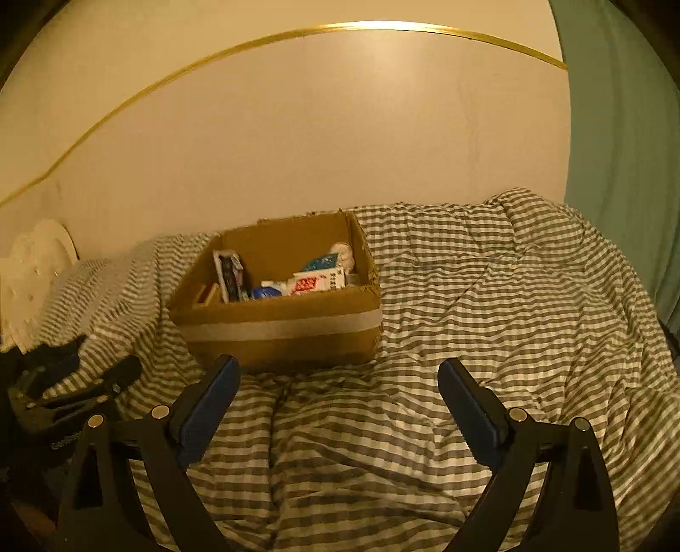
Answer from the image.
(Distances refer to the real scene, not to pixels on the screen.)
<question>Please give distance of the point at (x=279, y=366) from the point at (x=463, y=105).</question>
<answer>approximately 642mm</answer>
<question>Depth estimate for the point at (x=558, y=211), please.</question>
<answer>approximately 441mm</answer>
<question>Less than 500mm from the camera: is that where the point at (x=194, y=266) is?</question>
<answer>yep</answer>
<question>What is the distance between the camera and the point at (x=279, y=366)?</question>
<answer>approximately 351mm</answer>
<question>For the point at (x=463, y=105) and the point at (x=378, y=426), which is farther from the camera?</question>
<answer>the point at (x=463, y=105)</answer>
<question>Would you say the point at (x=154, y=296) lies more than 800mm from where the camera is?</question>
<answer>nope</answer>
